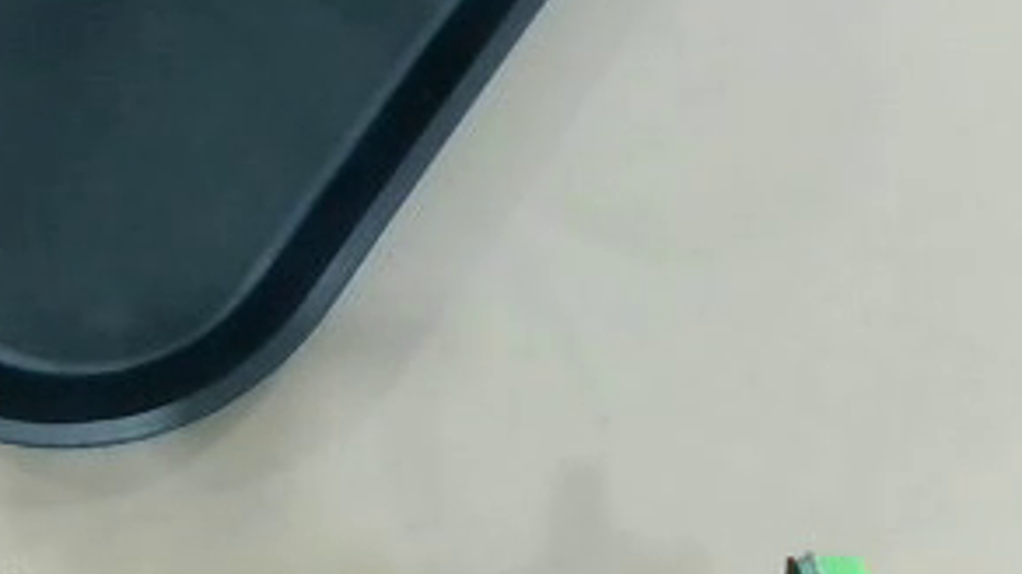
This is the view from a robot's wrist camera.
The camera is 24.6 centimetres above the table.
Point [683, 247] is 0.0 centimetres above the table.
